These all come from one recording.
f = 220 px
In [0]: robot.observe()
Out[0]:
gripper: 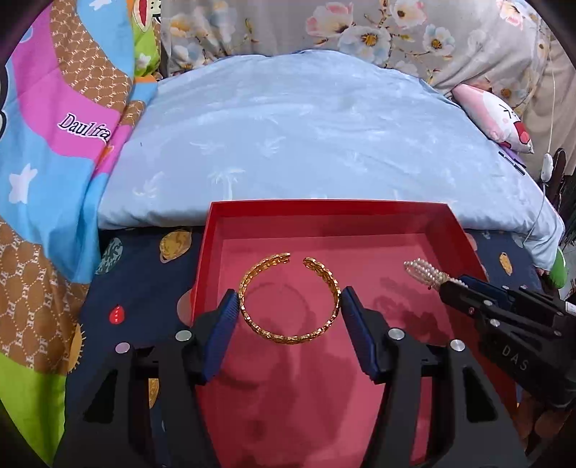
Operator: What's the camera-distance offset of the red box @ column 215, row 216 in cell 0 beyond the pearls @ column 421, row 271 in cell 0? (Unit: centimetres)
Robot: Roughly 3 centimetres.
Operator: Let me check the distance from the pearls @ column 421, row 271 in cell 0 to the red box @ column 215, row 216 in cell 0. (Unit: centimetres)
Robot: Roughly 18 centimetres.
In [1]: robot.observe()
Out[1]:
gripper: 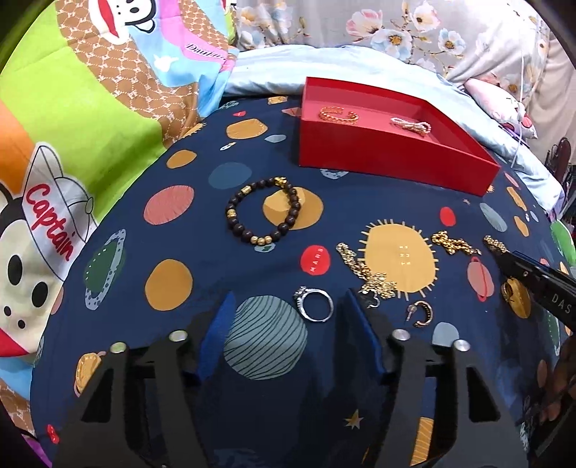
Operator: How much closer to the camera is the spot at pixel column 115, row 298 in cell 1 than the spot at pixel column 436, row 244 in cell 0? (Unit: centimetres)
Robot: 10 centimetres.
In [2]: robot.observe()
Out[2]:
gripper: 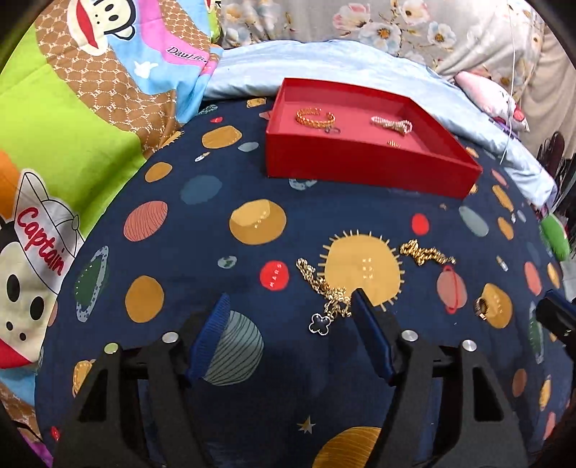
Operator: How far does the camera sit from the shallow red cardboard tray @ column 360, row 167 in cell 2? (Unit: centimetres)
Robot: Roughly 19 centimetres.
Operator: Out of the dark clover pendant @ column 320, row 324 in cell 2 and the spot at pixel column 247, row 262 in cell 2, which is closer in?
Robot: The dark clover pendant @ column 320, row 324 in cell 2.
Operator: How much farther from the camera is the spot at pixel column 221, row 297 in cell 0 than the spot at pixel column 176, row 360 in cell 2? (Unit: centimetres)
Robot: 11 centimetres.
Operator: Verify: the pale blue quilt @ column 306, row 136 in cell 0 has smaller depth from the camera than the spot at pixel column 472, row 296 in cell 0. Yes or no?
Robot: No.
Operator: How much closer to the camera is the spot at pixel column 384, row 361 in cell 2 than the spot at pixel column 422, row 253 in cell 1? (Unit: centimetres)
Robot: 8 centimetres.
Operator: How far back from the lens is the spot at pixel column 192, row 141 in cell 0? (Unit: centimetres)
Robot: Roughly 25 centimetres.
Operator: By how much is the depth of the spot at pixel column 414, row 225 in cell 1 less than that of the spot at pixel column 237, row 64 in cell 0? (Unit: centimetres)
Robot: 41 centimetres.
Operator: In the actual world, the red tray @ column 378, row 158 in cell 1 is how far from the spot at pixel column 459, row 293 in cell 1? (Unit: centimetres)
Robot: Roughly 14 centimetres.
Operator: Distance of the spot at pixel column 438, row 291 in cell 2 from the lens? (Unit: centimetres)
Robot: Roughly 14 centimetres.
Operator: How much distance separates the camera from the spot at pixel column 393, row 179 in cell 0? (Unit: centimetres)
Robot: Roughly 24 centimetres.
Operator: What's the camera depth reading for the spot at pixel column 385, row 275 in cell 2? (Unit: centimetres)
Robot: Roughly 15 centimetres.
